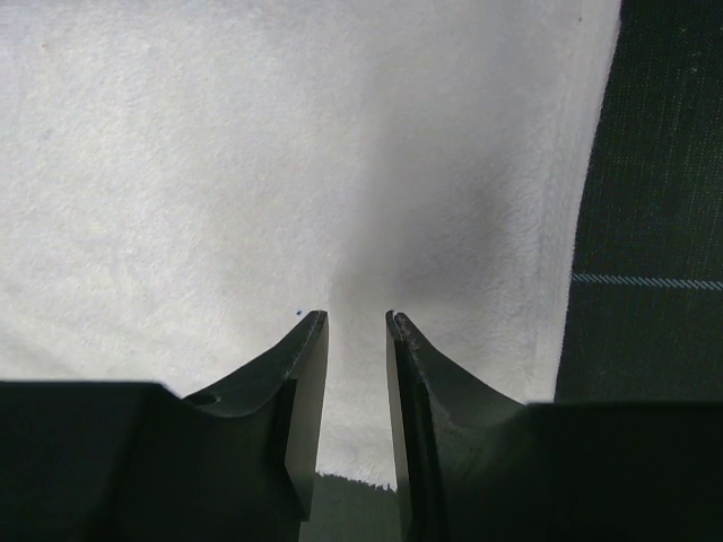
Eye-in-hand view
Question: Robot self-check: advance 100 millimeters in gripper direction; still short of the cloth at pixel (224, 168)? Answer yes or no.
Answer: No.

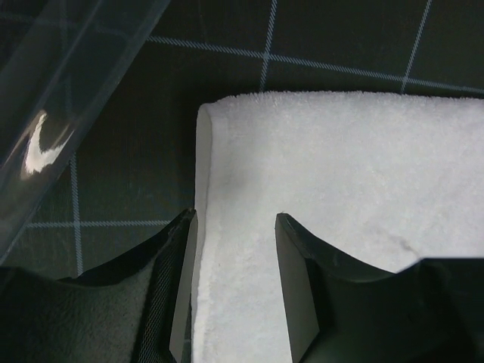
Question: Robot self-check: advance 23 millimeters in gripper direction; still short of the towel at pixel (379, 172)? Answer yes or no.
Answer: Yes.

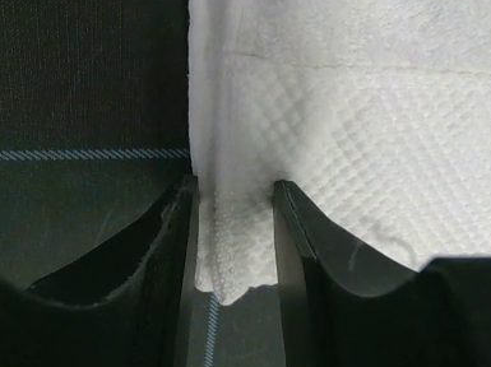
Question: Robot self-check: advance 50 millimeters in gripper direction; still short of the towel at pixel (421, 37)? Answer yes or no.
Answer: No.

